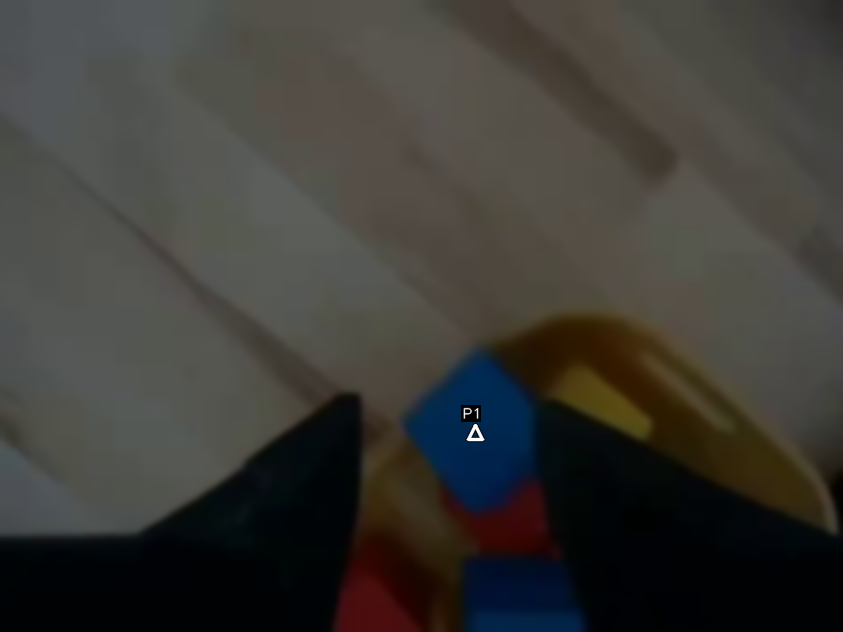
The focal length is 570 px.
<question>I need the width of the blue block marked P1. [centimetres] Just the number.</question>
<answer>3.2</answer>
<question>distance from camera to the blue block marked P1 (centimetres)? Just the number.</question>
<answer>14.7</answer>
